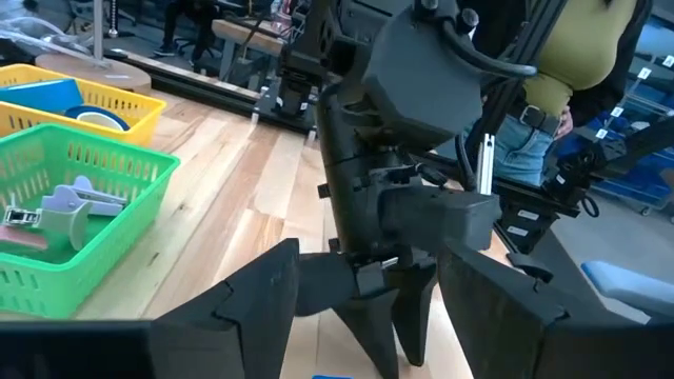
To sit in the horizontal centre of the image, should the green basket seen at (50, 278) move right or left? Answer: right
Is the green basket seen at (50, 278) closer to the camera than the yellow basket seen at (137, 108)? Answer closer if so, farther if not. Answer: closer
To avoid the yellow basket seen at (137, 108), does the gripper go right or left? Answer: right
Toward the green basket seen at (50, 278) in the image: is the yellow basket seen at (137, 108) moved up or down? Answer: down
